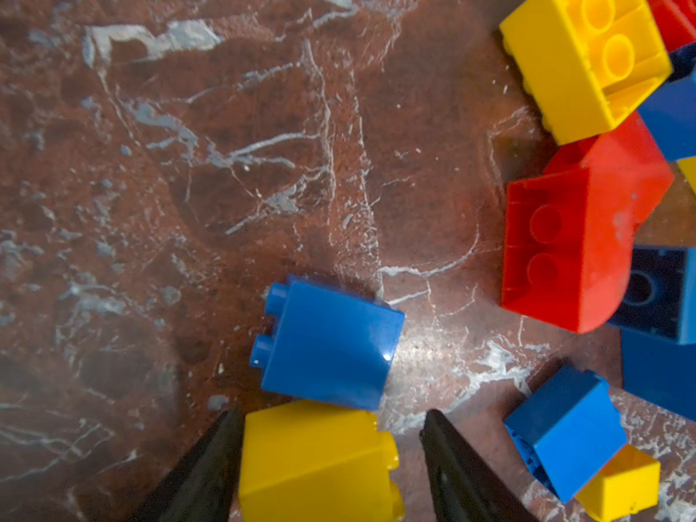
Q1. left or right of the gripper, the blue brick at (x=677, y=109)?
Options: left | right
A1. right

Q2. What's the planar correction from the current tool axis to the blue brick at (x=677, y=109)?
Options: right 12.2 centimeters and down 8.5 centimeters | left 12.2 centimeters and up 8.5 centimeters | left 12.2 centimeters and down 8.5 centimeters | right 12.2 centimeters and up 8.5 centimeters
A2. right 12.2 centimeters and up 8.5 centimeters

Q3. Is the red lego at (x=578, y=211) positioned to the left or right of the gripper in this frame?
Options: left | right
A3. right

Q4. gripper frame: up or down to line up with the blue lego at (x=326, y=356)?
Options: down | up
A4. up

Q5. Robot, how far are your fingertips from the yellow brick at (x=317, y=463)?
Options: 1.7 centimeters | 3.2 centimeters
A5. 1.7 centimeters

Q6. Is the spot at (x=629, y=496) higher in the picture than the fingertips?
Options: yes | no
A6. no

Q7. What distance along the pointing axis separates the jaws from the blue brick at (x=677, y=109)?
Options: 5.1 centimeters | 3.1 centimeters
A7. 5.1 centimeters

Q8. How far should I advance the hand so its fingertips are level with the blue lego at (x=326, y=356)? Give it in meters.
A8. 0.007 meters

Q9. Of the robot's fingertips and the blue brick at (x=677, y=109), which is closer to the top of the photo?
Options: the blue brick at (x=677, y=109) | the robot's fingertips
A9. the blue brick at (x=677, y=109)

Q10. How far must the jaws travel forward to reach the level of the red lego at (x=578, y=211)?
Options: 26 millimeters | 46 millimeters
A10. 26 millimeters

